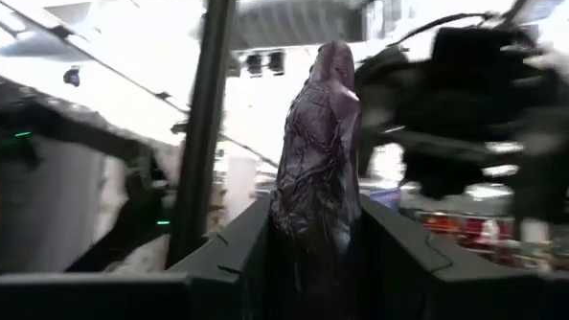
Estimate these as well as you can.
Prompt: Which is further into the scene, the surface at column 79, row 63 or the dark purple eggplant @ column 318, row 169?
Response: The surface at column 79, row 63

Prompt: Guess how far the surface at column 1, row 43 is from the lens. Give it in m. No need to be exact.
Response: ~2.6 metres

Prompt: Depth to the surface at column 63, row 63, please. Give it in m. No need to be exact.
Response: ~2.8 metres

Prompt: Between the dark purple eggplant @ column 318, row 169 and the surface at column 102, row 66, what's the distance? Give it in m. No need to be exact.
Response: ~3.3 metres

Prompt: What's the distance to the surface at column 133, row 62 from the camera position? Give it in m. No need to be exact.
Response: ~3.0 metres

